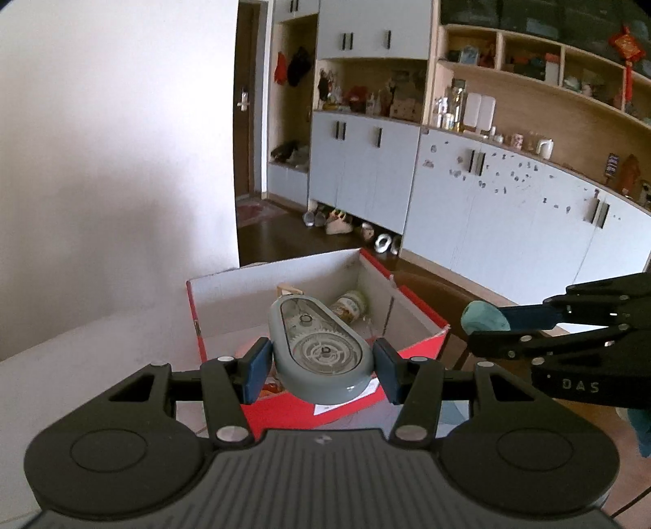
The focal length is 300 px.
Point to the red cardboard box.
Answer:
(346, 407)

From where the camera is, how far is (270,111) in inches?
104.54

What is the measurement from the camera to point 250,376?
10.3 cm

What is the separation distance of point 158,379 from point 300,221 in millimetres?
2678

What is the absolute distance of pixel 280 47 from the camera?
2327 mm

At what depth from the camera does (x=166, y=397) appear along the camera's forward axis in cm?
7.5

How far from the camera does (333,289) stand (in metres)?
0.506

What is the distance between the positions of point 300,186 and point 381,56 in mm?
1393

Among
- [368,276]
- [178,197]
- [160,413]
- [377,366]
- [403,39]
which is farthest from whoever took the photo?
[403,39]

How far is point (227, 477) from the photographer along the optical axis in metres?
0.046

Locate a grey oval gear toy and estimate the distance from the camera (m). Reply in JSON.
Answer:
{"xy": [320, 350], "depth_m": 0.140}

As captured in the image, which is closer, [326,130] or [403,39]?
[403,39]

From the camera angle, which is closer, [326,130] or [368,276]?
[368,276]

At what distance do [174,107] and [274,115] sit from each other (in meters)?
2.037

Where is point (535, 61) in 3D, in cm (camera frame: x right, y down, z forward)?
(128.9, -126.7, 114.9)

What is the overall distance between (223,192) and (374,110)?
1.617 m

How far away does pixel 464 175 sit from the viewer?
5.386ft

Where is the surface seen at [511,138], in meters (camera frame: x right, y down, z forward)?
(1.246, -0.867, 1.571)

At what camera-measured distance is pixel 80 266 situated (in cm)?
87.5
